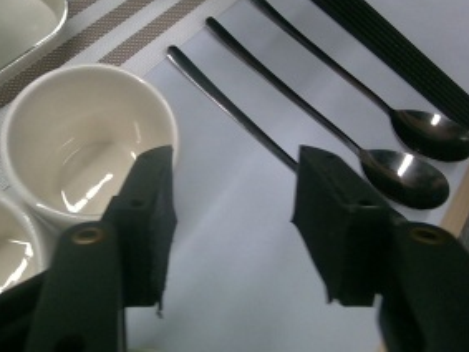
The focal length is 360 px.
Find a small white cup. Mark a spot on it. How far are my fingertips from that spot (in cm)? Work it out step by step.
Where the fingertips would meet: at (231, 176), depth: about 11.4 cm
Small white cup: at (90, 115), depth: about 16.5 cm
Ahead = object depth - fingertip depth = 16.5 - 11.4 = 5.1 cm
Right of the fingertips: about -6.1 cm
Down from the fingertips: about -2.5 cm
Total distance = sqrt(ahead^2 + right^2 + down^2) = sqrt(5.1^2 + (-6.1)^2 + (-2.5)^2) = 8.3 cm
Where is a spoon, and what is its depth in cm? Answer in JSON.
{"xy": [431, 133], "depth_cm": 23.2}
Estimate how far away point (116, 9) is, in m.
0.234
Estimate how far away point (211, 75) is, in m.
0.230
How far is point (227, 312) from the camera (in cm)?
17.9
